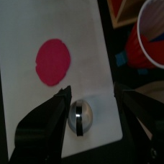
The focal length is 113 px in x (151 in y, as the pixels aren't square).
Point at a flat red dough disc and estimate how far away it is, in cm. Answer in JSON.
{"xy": [52, 60], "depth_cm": 26.9}
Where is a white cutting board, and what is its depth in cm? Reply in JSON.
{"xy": [74, 29], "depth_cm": 27.7}
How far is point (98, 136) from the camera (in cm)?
26.5
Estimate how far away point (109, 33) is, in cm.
28.1
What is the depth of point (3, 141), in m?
0.254
